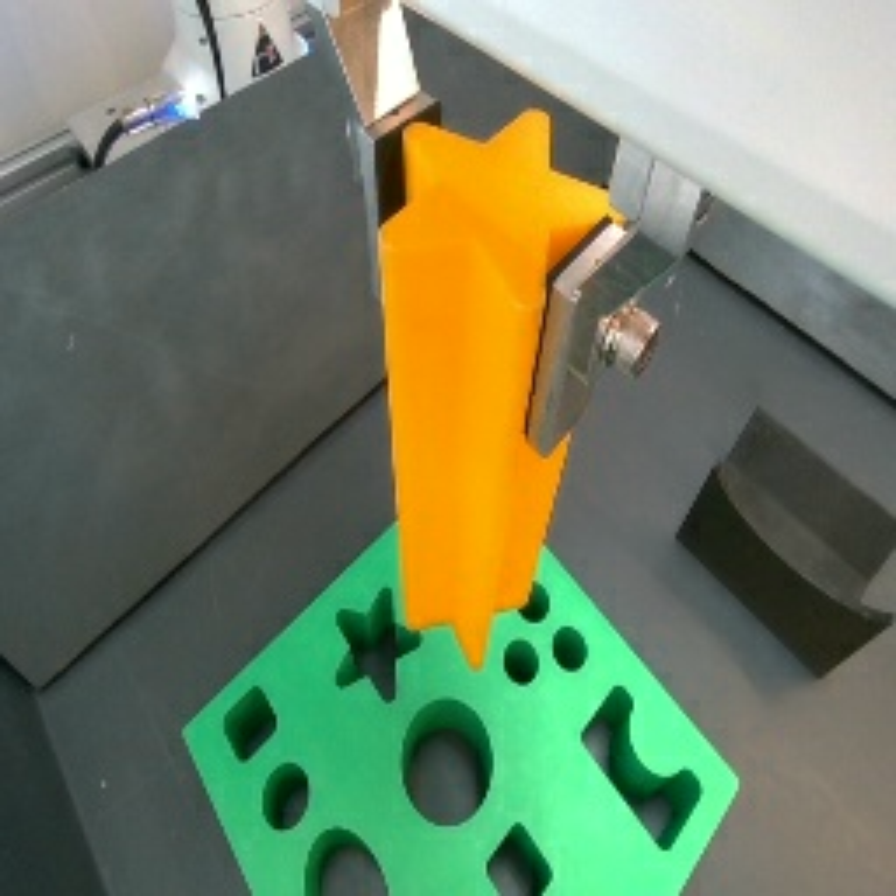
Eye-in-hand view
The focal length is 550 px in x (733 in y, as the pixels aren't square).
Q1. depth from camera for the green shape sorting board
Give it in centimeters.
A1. 30.8

